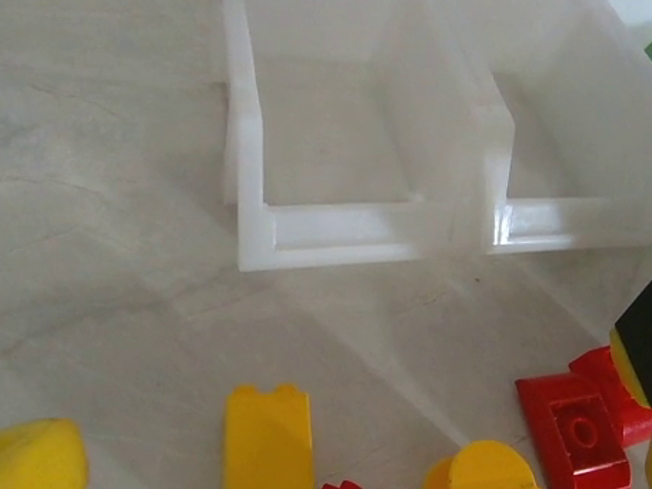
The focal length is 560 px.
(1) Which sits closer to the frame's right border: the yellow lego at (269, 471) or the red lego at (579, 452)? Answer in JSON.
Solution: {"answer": "the red lego"}
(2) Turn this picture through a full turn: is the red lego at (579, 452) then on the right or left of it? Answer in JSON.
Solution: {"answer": "right"}
